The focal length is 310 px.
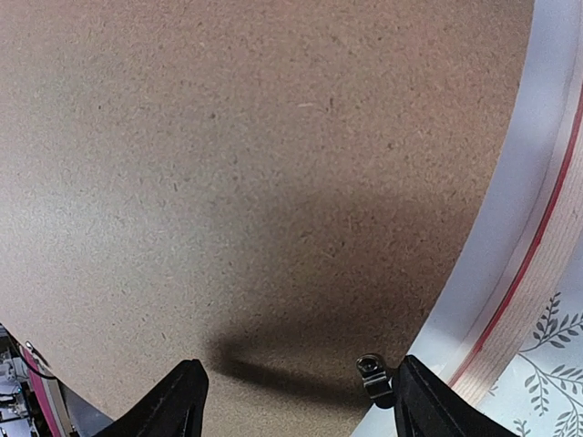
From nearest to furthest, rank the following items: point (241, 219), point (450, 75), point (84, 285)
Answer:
1. point (450, 75)
2. point (241, 219)
3. point (84, 285)

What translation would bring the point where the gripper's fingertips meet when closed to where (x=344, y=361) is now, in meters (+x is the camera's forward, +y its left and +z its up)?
(-0.006, -0.014, 0.008)

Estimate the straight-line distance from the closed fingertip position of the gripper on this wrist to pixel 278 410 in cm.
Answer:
2.0

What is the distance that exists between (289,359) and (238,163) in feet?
0.203

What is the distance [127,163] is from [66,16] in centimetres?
7.7

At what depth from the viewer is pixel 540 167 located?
0.107m

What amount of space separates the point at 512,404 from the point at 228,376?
0.442 ft

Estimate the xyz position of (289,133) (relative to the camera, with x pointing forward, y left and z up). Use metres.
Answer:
(0.076, 0.001, 0.021)

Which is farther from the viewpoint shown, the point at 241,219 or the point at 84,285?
the point at 84,285

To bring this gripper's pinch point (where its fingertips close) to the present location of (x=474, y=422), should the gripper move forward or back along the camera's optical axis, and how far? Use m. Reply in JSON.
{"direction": "back", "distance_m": 0.042}

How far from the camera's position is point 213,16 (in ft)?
0.244

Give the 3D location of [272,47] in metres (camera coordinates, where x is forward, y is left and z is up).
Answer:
(0.071, 0.005, 0.043)

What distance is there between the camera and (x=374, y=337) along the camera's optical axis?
0.084 meters

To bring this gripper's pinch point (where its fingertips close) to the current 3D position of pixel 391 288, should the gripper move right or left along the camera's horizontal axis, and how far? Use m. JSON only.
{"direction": "right", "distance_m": 0.025}

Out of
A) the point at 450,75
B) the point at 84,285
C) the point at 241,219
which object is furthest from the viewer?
the point at 84,285

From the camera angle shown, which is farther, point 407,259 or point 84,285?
point 84,285

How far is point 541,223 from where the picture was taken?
100 mm

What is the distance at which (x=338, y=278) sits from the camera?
0.082m

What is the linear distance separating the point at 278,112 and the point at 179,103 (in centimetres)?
3.1

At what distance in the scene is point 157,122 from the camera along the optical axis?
0.085 m

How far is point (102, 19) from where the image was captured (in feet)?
0.269

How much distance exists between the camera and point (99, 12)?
0.082 metres

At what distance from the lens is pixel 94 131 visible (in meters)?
0.091

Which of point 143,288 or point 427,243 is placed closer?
point 427,243

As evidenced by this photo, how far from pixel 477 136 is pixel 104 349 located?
16.0cm

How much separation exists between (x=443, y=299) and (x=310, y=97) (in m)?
0.112

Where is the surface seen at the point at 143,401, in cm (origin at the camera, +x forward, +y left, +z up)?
(6.5, 3.9, -4.8)
